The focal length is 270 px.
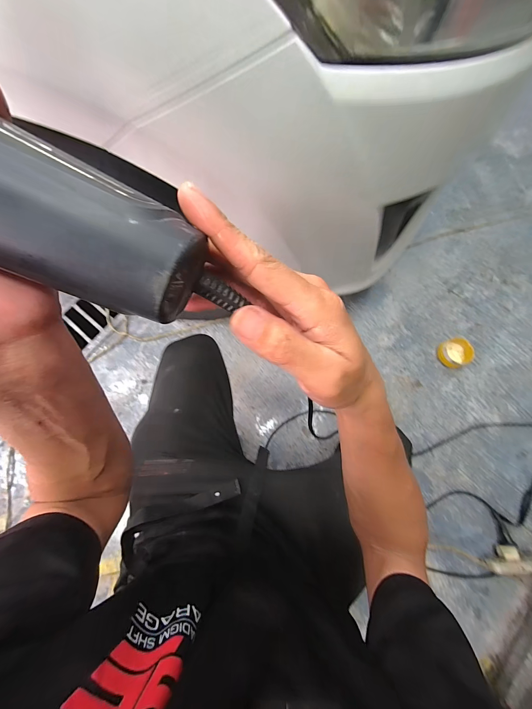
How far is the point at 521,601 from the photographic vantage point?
2.225 ft

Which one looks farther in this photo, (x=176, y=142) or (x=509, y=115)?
(x=509, y=115)

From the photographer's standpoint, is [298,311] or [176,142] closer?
[298,311]

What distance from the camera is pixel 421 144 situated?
338 millimetres

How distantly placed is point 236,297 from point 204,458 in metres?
0.381

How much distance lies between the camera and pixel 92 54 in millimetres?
248

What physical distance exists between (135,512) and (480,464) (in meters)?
0.882

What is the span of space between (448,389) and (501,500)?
320 millimetres

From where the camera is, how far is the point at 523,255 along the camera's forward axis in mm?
921

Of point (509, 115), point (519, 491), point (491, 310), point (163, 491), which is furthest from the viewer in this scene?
point (509, 115)

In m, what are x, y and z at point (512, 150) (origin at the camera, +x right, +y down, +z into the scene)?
(0.923, -0.766, 1.023)

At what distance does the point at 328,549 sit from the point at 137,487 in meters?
0.338

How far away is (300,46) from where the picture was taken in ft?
0.717

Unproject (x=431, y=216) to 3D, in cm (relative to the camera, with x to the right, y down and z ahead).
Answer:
(56.8, -47.5, 93.7)

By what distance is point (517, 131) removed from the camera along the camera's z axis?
106.8 cm

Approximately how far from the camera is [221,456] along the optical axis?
0.483 meters

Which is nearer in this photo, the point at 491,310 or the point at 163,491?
the point at 163,491

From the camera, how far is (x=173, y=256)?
0.394 feet

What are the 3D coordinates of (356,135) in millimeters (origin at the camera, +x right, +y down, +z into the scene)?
(95, -230, 287)

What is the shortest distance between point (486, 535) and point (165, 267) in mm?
1009

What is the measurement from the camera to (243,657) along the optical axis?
20.5 cm

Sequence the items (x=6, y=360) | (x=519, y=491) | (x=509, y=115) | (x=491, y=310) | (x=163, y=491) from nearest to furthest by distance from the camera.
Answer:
(x=6, y=360), (x=163, y=491), (x=519, y=491), (x=491, y=310), (x=509, y=115)

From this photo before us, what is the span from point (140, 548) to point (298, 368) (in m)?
0.477
